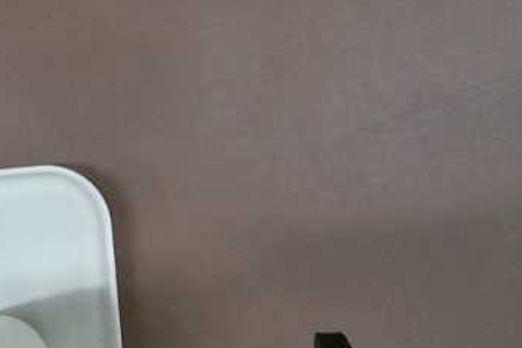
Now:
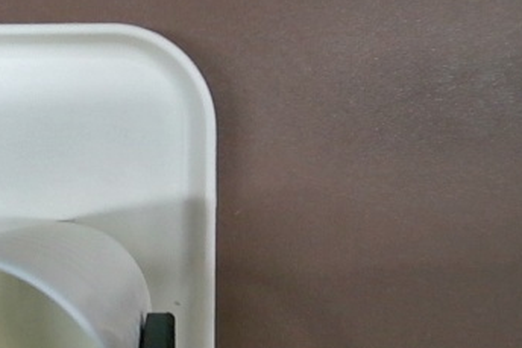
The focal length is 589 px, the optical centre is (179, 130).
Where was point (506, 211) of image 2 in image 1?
[308, 258]
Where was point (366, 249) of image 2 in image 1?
[221, 292]
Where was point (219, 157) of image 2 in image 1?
[119, 241]
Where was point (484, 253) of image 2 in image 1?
[297, 287]
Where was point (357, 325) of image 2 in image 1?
[220, 344]
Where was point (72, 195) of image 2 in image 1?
[25, 275]
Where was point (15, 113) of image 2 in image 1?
out of view
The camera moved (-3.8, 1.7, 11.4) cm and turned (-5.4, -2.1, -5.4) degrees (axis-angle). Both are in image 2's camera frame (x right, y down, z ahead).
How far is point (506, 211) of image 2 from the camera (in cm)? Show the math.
Same point in image 1: (308, 258)
Lens distortion: small
Corrected for the turn = (308, 258) rotated by (5.4, 2.1, 5.4) degrees = (318, 214)
Parallax in x = 318 - 506 = -188 px
Pixels from centre = 318 - 179 = 139 px
Depth = (focal length * move right - pixels from centre * move ahead) / parallax = (589 * (-3.8) - 139 * 11.4) / (-188) = (-2238.2 - 1584.6) / (-188) = -3822.8 / (-188) = 20.3 cm
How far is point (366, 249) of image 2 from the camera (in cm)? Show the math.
Same point in image 1: (221, 292)
Lens distortion: small
Corrected for the turn = (221, 292) rotated by (5.4, 2.1, 5.4) degrees = (229, 238)
Parallax in x = 229 - 366 = -137 px
Pixels from centre = 229 - 179 = 50 px
Depth = (focal length * move right - pixels from centre * move ahead) / parallax = (589 * (-3.8) - 50 * 11.4) / (-137) = (-2238.2 - 570) / (-137) = -2808.2 / (-137) = 20.5 cm
